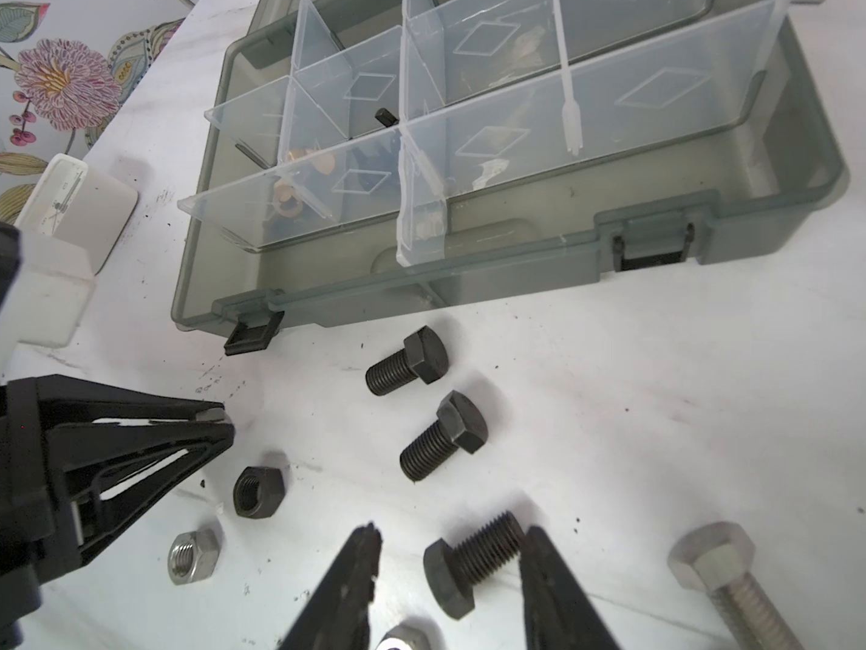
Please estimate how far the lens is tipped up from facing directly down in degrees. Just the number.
30
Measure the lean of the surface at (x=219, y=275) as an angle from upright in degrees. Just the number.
2
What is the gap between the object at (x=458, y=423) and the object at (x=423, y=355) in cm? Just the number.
1.4
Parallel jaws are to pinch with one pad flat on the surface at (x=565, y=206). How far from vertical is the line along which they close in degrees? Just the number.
2
